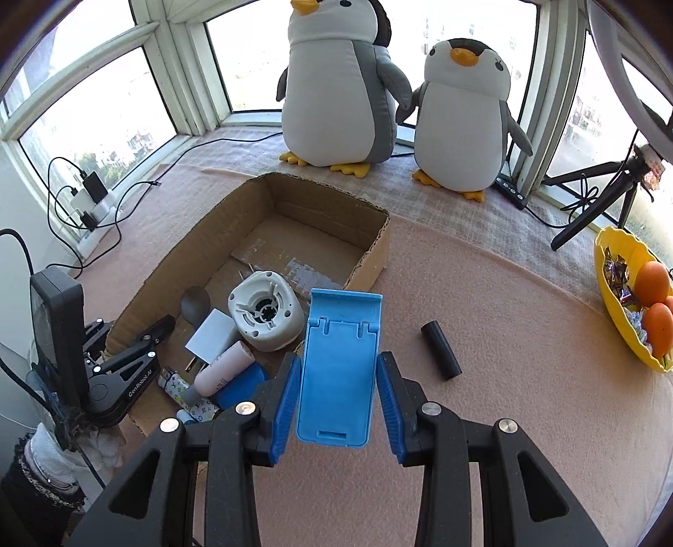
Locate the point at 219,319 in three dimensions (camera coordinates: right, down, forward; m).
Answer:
(-0.105, 0.024, 0.213)

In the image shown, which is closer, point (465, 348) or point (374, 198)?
point (465, 348)

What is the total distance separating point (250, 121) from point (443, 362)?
60.1 centimetres

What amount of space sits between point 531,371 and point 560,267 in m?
0.15

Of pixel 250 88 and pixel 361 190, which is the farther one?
pixel 250 88

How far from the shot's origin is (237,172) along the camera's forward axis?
1.237 feet

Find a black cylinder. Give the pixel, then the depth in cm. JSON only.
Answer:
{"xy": [441, 349], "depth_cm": 19.9}

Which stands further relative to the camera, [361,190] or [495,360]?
[361,190]

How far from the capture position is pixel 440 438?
0.06m

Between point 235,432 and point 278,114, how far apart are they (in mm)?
597

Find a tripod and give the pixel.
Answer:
[601,203]

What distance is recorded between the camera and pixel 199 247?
242 millimetres

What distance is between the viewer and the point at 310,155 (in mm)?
345

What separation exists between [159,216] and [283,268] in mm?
289

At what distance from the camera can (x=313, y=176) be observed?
352 millimetres

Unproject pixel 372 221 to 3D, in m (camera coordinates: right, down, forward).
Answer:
(0.031, -0.063, 0.225)

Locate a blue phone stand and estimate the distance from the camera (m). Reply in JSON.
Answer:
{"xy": [341, 358], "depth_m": 0.117}

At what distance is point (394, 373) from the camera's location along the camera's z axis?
9.9 centimetres

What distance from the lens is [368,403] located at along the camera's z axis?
0.11 m

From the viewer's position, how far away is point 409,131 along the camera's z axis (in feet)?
1.21
